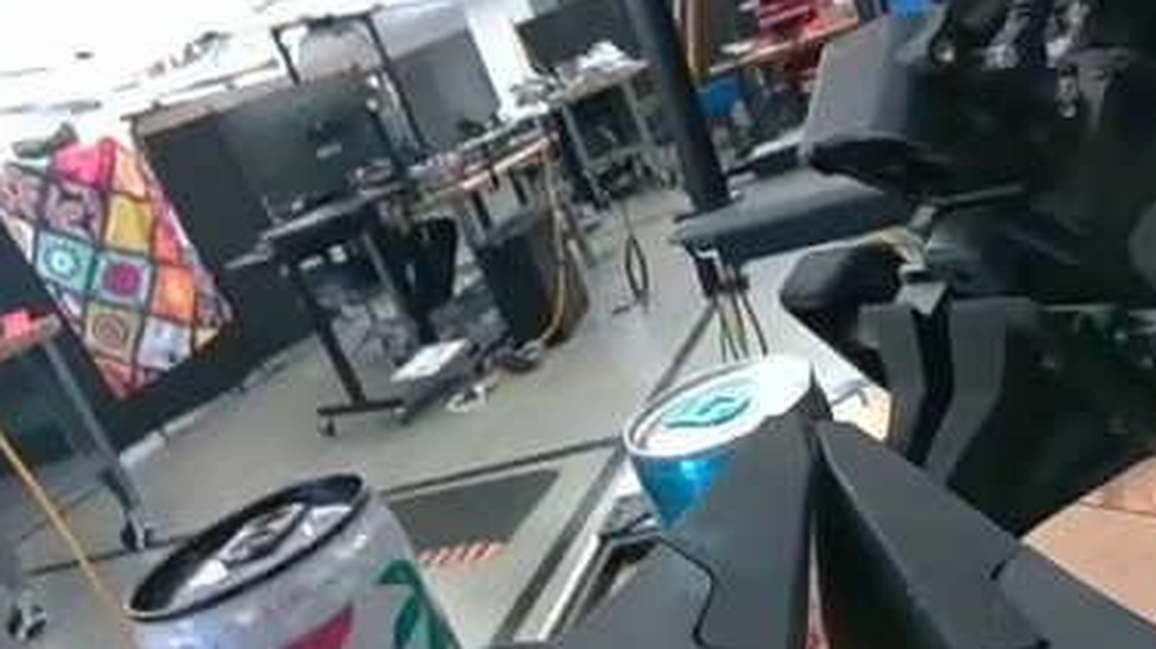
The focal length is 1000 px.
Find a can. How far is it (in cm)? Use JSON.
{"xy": [290, 585], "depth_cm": 19.8}
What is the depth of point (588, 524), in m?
2.832
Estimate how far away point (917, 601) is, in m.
0.067
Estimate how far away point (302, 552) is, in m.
0.205
